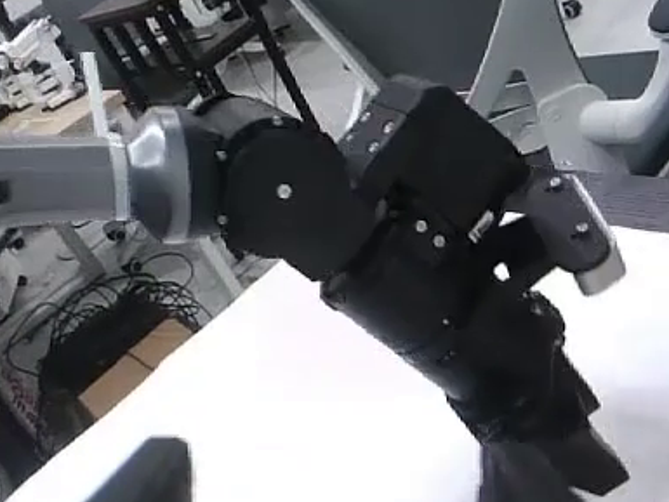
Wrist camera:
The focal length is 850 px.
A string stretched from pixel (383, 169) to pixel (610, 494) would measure 0.25 meters.
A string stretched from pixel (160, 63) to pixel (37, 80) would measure 0.39 meters.
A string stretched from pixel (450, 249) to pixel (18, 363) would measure 2.27 meters.
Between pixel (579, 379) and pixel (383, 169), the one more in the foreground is pixel (383, 169).
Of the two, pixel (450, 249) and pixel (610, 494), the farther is pixel (610, 494).
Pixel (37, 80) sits 1.97 meters from the camera.
